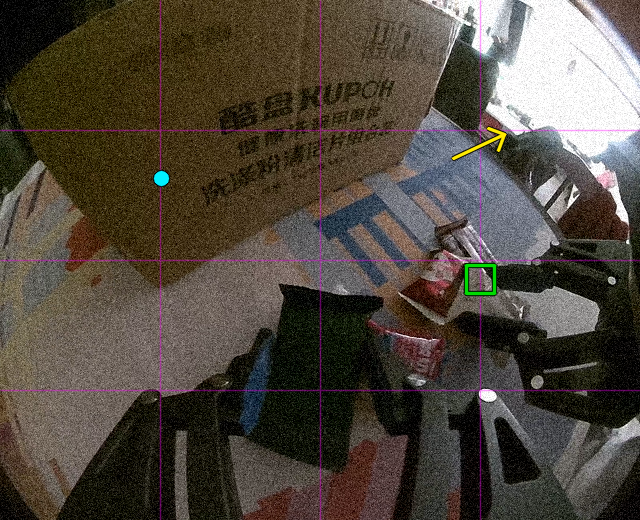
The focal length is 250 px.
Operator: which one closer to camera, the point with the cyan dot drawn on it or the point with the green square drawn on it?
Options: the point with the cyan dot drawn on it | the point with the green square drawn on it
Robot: the point with the cyan dot drawn on it
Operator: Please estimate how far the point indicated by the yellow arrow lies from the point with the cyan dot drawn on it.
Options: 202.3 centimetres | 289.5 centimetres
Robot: 202.3 centimetres
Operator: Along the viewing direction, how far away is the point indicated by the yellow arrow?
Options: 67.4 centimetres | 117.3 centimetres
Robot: 117.3 centimetres
